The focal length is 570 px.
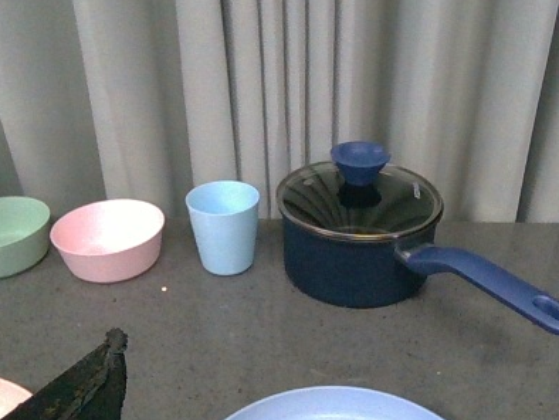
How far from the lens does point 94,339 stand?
0.520m

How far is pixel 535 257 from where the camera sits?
632 millimetres

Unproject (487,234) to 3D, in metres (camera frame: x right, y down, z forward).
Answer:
(0.256, 0.031, 0.681)

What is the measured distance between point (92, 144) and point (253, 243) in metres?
0.257

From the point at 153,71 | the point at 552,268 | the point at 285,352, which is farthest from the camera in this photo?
the point at 153,71

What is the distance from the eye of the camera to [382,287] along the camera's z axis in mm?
537

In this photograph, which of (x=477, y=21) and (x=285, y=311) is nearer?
(x=285, y=311)

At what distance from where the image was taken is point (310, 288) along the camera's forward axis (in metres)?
0.568

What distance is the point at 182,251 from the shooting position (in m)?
0.655

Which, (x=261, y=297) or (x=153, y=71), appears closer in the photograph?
(x=261, y=297)

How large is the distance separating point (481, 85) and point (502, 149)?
0.079 metres

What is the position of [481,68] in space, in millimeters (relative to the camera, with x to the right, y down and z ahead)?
(235, -164, 649)

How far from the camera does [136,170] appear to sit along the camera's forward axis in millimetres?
691

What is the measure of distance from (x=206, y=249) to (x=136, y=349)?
0.434 feet

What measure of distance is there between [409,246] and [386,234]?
2.8cm

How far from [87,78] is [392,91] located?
343mm

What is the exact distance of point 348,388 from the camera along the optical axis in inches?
16.21

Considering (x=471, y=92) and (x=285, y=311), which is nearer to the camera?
(x=285, y=311)

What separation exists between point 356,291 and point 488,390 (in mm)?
149

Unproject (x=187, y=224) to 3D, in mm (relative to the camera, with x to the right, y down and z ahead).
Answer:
(-113, 19, 711)

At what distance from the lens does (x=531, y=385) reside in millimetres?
456

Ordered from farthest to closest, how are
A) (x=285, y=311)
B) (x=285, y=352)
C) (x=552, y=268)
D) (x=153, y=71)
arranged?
1. (x=153, y=71)
2. (x=552, y=268)
3. (x=285, y=311)
4. (x=285, y=352)

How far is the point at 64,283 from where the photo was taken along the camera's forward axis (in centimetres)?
60.3
